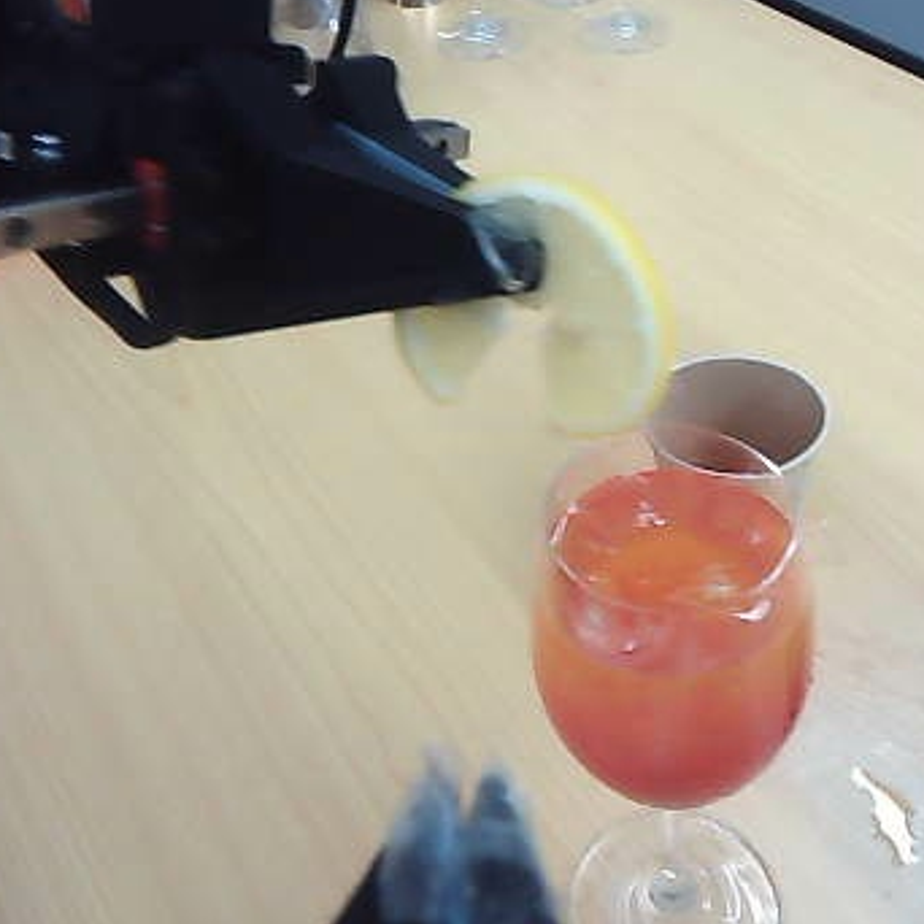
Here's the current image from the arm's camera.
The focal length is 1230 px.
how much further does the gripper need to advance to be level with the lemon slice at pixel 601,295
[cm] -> 16.1
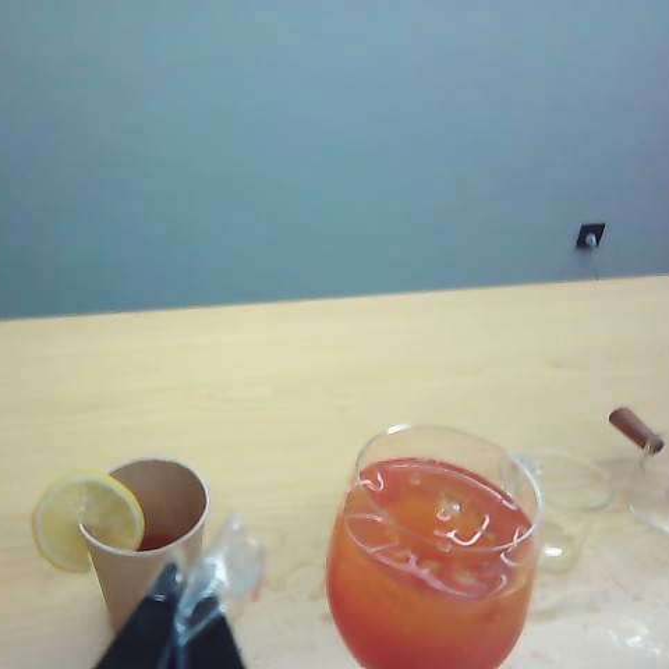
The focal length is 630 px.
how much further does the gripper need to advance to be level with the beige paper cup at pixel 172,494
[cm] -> 23.3
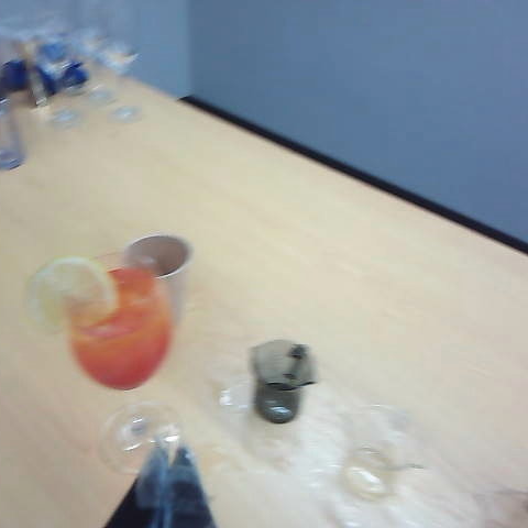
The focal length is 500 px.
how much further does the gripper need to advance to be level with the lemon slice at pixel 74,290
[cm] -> 22.3
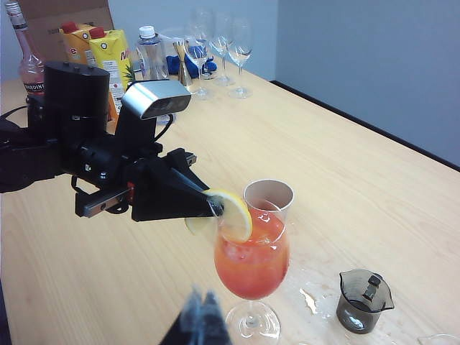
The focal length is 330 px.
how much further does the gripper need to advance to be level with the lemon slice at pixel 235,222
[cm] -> 17.2
